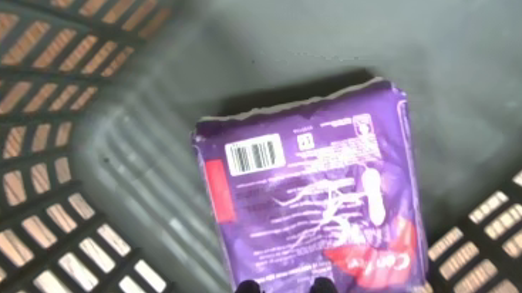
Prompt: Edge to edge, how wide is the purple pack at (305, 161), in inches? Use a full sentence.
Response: Width-wise, the purple pack at (305, 161) comes in at 4.6in.

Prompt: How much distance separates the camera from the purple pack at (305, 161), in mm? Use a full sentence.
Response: From where the picture was taken, the purple pack at (305, 161) is about 262mm away.

